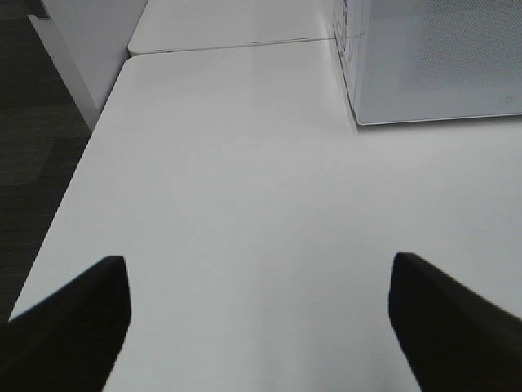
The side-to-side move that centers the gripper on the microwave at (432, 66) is 18.8 cm right.
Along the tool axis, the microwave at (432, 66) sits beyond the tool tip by 33.9 cm.
